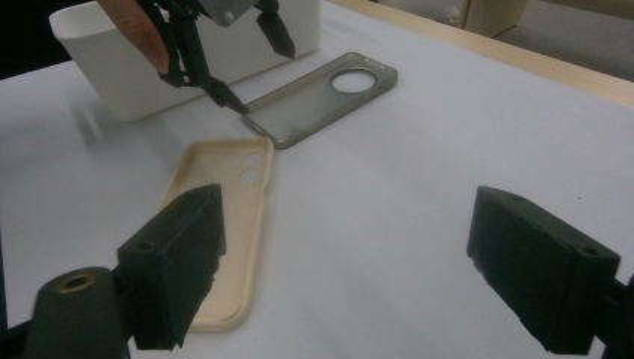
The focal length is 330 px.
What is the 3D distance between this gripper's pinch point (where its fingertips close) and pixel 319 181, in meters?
0.157

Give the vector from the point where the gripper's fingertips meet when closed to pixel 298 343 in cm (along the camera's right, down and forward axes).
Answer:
(-1.9, 8.7, 7.2)

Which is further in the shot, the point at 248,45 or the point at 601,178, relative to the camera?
the point at 248,45

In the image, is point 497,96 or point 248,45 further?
point 248,45

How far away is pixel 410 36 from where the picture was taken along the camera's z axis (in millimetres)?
446

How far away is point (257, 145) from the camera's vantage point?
302 mm

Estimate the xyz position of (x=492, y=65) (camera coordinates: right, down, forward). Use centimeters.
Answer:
(20.7, -13.4, 37.9)

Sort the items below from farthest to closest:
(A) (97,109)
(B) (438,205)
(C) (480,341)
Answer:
(A) (97,109)
(B) (438,205)
(C) (480,341)

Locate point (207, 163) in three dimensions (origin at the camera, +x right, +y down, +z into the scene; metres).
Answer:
(-0.098, -0.014, 0.292)

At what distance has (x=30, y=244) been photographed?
0.245 metres

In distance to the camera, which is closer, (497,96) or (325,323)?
(325,323)

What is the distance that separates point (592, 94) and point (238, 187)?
0.359 meters

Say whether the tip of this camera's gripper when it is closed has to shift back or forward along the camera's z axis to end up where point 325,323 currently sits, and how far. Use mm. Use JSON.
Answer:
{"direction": "forward", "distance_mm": 78}

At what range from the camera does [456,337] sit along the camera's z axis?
0.593 ft

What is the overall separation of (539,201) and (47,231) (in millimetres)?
378

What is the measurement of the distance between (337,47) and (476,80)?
0.181m

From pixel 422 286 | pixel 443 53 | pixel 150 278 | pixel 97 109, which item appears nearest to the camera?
pixel 150 278

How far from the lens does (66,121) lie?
1.171 feet

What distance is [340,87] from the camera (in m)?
0.365

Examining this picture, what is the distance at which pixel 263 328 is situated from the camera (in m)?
0.191

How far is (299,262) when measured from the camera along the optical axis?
0.220 meters

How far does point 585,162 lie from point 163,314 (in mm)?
323

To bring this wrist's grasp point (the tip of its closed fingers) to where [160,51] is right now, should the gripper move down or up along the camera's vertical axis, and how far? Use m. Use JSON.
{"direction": "up", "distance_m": 0.087}

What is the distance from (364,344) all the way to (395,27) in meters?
0.432

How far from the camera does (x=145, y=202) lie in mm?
266

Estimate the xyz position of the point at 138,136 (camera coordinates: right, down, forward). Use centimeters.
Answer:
(-18.1, -4.3, 32.8)

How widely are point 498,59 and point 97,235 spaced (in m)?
0.489
